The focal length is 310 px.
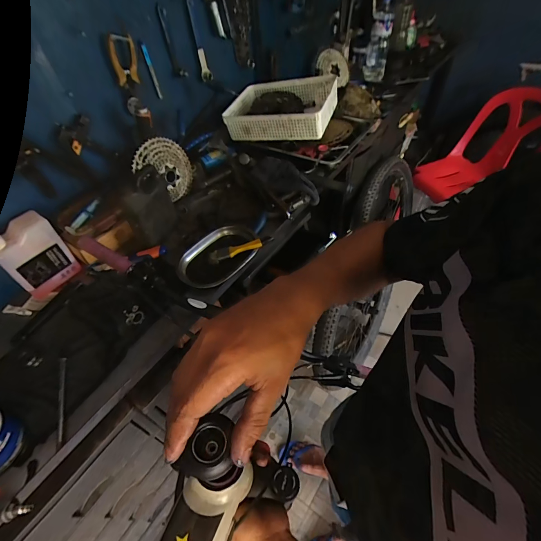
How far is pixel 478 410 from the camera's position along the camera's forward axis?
18.9 cm

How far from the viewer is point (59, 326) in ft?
2.255

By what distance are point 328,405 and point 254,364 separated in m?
1.272

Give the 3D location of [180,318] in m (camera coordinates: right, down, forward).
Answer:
(-0.187, 0.101, 0.652)

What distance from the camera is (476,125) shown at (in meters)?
1.607

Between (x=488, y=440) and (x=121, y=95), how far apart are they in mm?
925

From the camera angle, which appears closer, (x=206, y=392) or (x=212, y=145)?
(x=206, y=392)

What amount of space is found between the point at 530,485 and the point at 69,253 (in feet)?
2.851

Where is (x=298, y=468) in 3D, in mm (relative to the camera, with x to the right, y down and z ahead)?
(107, 747, 1182)

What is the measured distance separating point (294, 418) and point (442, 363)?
3.934 feet

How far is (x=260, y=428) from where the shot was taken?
242mm

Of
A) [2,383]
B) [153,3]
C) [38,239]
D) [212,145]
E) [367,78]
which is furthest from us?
[367,78]

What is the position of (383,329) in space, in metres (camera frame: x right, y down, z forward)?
(0.559, 0.293, 1.540)

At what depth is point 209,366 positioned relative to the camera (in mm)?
224

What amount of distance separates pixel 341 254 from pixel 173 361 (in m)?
0.550

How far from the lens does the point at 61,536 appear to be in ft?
2.144

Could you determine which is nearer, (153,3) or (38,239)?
(38,239)

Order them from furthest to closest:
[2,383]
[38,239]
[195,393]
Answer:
[38,239] > [2,383] > [195,393]

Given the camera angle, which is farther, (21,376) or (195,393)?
(21,376)

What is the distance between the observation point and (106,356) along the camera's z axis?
0.643m

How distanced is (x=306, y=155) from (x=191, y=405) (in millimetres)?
856

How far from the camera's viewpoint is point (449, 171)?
169.3 centimetres

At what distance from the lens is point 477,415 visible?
7.41 inches
